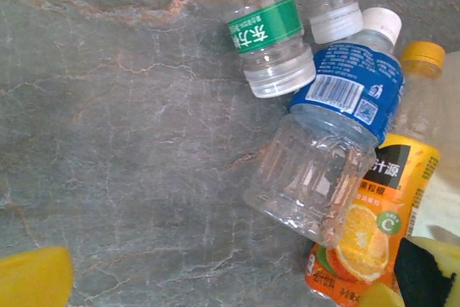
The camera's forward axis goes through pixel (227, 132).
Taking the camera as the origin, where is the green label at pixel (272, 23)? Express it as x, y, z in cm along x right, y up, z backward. (2.3, 5.6, -17.3)
